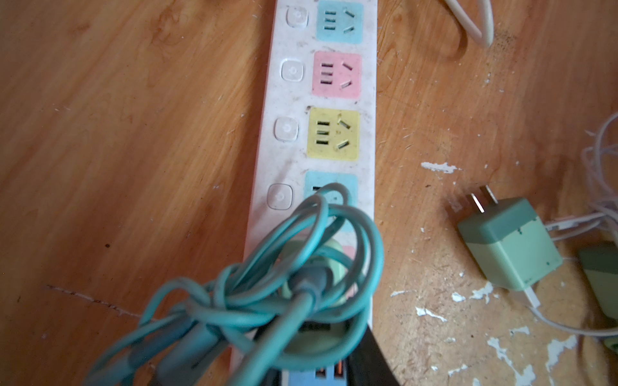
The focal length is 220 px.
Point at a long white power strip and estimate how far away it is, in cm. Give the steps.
Location: (316, 148)
Edge pixels: (260, 128), (375, 130)
Size in the image = √((375 - 260)² + (130 - 128)²) = 115 px
Real size ≈ 7.7 cm
Depth = focal length · real size / size in the image = 220 · 7.7 / 115 = 14.7 cm
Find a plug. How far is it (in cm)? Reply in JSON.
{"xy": [507, 239], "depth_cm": 13.9}
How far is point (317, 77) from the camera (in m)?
0.152
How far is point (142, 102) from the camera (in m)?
0.176
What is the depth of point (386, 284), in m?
0.157
